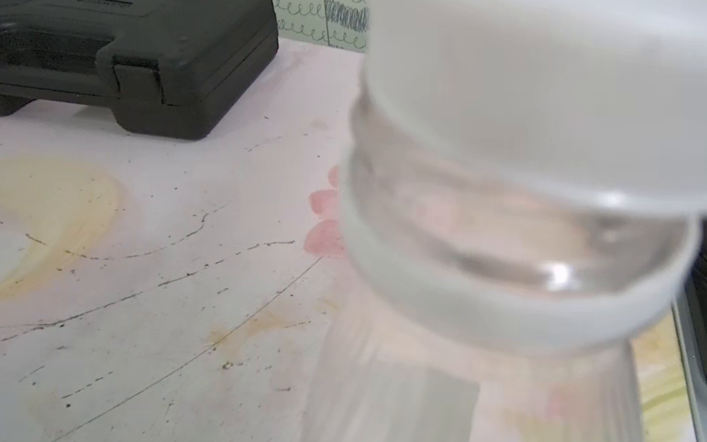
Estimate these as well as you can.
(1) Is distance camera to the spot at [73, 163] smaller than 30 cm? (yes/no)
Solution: no
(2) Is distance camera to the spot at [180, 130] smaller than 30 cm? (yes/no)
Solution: no
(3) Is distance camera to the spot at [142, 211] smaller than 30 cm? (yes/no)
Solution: no
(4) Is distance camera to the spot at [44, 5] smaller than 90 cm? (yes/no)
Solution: yes
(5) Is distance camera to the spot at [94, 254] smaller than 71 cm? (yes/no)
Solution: yes
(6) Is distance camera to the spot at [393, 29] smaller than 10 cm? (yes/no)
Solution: yes
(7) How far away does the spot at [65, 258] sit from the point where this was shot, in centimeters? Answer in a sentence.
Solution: Its depth is about 33.1 cm.
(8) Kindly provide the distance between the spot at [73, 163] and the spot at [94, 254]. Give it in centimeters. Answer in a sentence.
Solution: It's about 10.7 cm.
